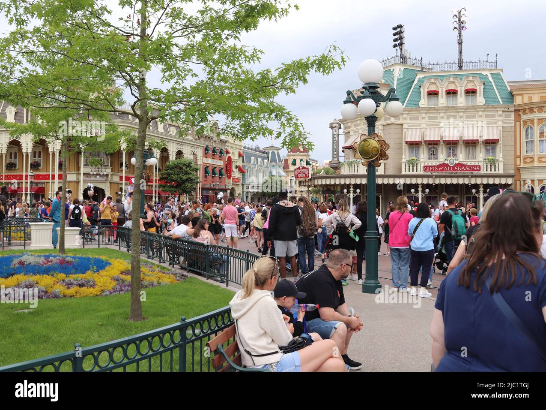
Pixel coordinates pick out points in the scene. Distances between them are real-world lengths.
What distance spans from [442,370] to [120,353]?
4182 mm

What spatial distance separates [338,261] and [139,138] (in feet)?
12.8

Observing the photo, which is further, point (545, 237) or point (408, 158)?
point (408, 158)

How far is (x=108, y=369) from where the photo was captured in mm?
3108

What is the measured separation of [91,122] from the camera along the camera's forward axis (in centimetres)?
1124

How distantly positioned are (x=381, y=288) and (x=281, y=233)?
250cm

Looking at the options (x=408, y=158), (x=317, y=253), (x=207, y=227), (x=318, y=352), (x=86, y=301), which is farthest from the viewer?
(x=408, y=158)

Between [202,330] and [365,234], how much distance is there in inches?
247

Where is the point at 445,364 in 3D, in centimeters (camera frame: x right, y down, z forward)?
(91, 84, 234)

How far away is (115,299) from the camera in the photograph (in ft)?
26.7

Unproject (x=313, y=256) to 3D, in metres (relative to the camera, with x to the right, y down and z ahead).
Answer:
(0.98, 1.24, 10.65)

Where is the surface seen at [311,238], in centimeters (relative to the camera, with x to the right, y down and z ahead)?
(94, 82, 1074)

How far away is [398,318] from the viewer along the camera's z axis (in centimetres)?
727

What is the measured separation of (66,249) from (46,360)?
12919mm

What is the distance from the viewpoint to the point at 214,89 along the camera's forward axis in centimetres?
682

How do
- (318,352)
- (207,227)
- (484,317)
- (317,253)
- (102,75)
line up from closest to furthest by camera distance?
(484,317) < (318,352) < (102,75) < (207,227) < (317,253)

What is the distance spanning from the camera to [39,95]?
744 centimetres

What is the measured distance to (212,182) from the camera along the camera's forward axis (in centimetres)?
6429

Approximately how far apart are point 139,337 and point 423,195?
3468cm

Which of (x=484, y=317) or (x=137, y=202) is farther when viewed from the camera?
(x=137, y=202)

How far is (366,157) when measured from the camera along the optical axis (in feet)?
30.7

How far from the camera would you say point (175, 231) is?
11.9 metres

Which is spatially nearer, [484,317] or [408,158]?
[484,317]
